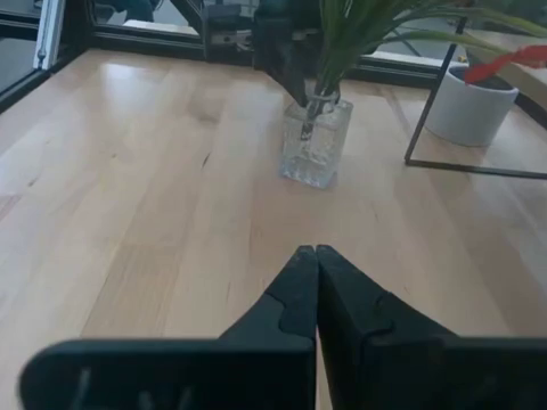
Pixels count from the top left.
point (269,58) camera distance	34 cm
point (196,251) observed depth	28 cm
distance between point (432,231) and point (21,330)	31 cm
